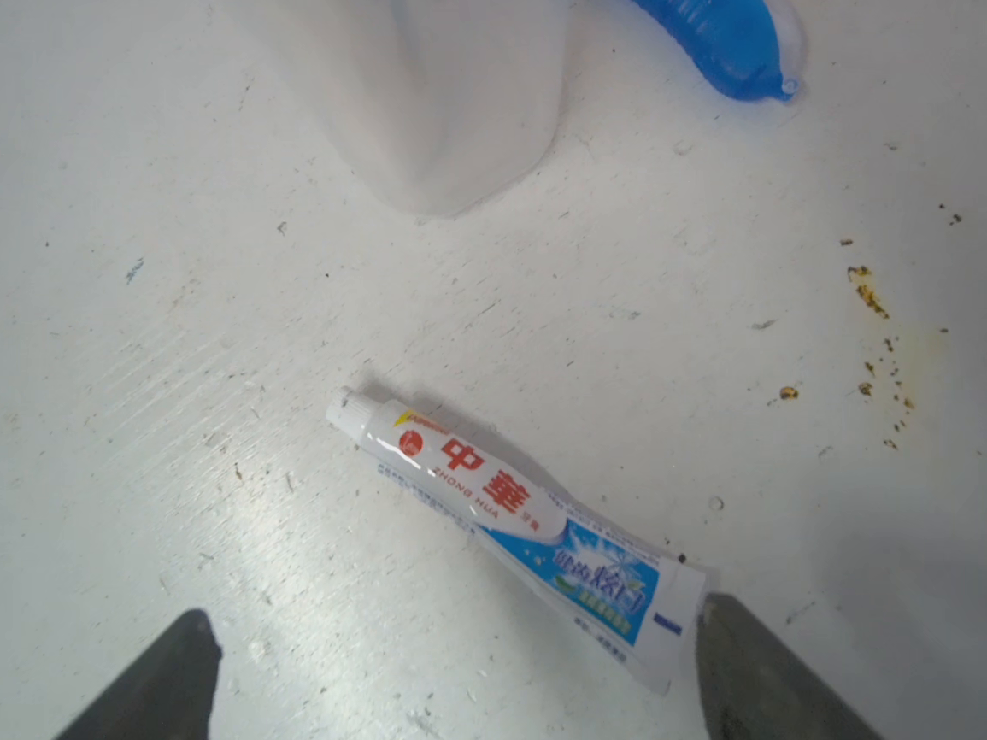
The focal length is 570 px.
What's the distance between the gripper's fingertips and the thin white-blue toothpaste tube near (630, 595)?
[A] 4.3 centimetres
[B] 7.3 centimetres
B
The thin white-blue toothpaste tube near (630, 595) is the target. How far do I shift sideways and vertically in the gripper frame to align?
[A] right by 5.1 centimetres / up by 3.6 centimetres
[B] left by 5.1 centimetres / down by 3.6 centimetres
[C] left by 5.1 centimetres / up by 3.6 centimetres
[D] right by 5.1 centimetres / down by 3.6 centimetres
D
